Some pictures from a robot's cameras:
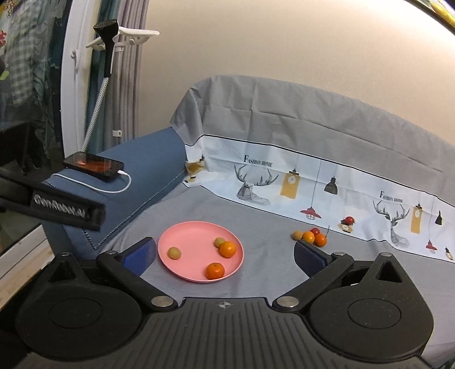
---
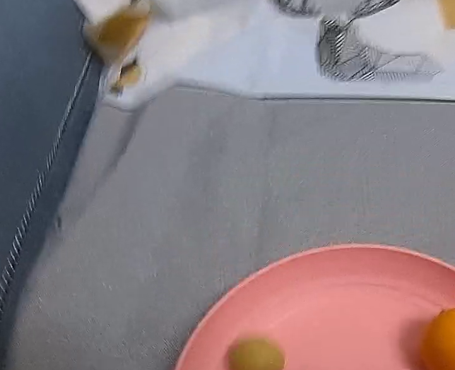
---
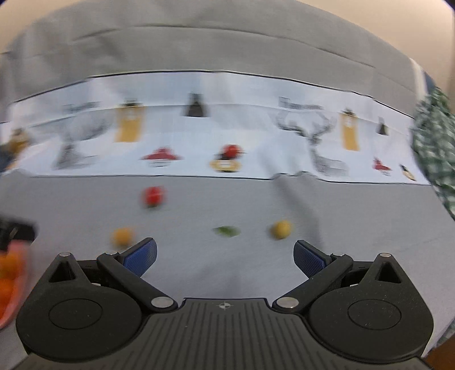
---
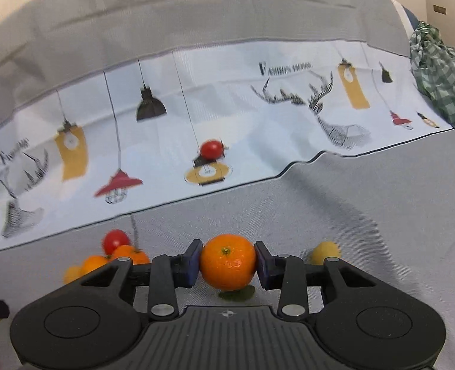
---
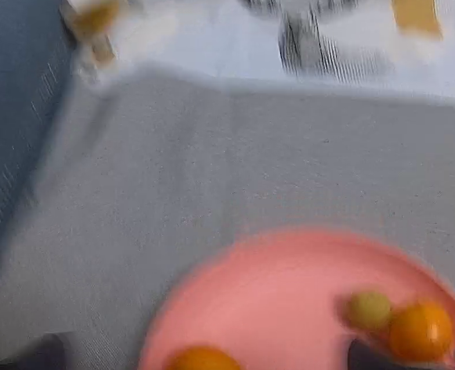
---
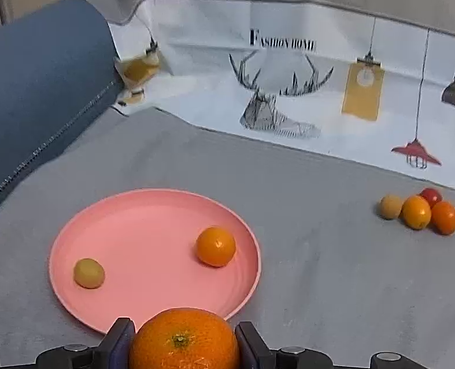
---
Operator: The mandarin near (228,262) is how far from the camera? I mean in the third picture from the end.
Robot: 114 mm.
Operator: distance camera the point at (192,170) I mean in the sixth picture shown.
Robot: 554 mm.
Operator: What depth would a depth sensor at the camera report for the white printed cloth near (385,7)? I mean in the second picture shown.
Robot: 476 mm.
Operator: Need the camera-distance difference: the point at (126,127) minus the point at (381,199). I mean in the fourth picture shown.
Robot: 150 mm.
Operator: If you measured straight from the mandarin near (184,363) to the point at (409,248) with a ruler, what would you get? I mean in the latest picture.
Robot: 413 mm.
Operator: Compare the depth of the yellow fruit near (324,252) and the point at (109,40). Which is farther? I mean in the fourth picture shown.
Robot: The point at (109,40).
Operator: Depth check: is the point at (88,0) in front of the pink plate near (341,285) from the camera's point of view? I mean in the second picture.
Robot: No.
